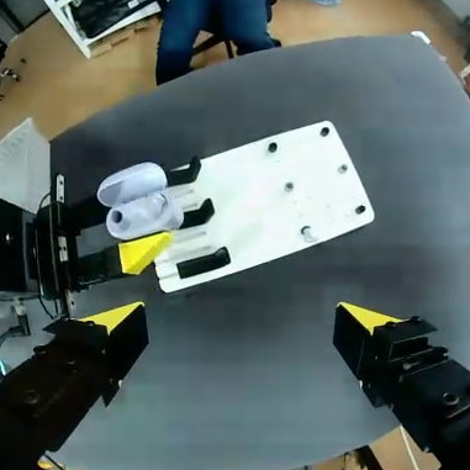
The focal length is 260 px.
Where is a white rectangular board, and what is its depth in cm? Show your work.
Location: (268, 195)
Endpoints: (232, 149), (271, 260)
Apparent span = sqrt((271 - 232)^2 + (260 - 149)^2) = 118 px
True span: about 15.8 cm
Distance = focal length * true span / apparent span = 260 * 15.8 / 118 = 34.8 cm
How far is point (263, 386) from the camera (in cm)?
29.2
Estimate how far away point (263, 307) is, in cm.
31.5
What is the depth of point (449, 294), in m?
0.30
